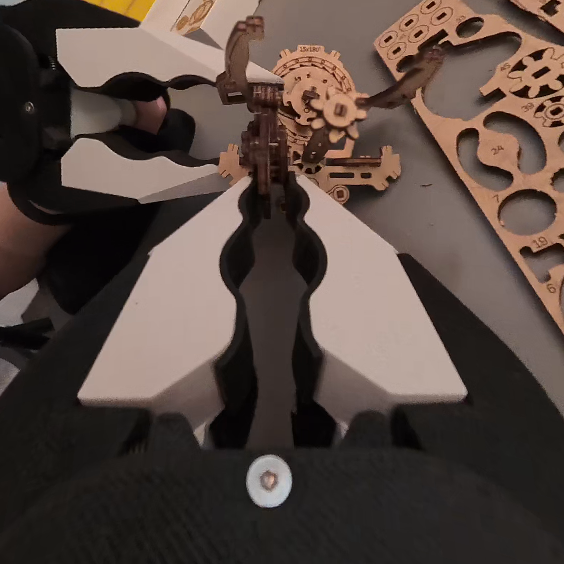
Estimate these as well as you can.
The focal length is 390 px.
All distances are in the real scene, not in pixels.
straight-line distance the spot at pixel (x=513, y=234) to the spot at pixel (x=219, y=388) ... 10.2 cm.
camera depth of the spot at pixel (x=264, y=233) ... 20.3 cm.
depth to the spot at pixel (x=293, y=190) ... 11.8 cm.
the spot at pixel (x=97, y=369) vs the spot at pixel (x=513, y=234) closest ... The spot at pixel (x=97, y=369).
camera depth of the spot at pixel (x=546, y=28) ... 13.6 cm.
depth at the spot at pixel (x=219, y=388) ... 7.6 cm.
depth of the spot at pixel (x=83, y=461) ... 6.1 cm.
